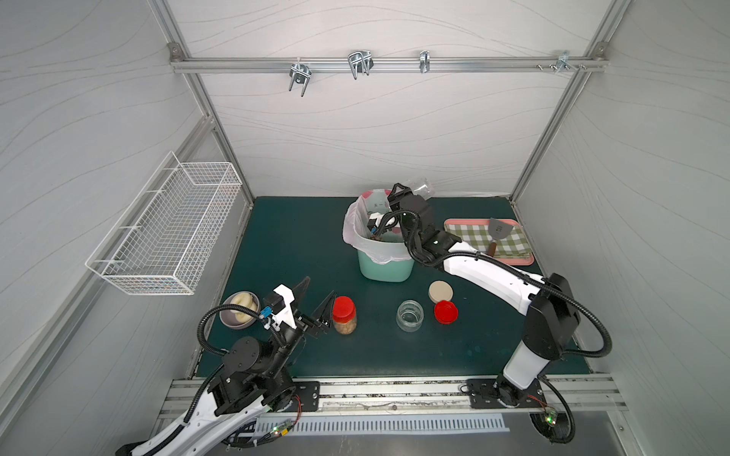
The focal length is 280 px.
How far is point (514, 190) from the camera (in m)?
1.243
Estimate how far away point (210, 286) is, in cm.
95.7
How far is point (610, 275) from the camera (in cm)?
78.4
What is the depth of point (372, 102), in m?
0.937
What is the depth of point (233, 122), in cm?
98.5
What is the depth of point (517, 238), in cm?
109.2
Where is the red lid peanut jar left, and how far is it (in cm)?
(343, 315), 77.3 cm
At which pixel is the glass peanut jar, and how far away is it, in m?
(410, 314), 0.904 m
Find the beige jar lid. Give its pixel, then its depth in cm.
(440, 290), 94.2 cm
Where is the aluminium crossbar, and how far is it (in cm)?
(533, 64), 81.3 cm
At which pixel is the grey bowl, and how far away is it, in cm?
(229, 319), 85.4 cm
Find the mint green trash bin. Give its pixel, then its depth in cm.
(400, 270), 93.3 cm
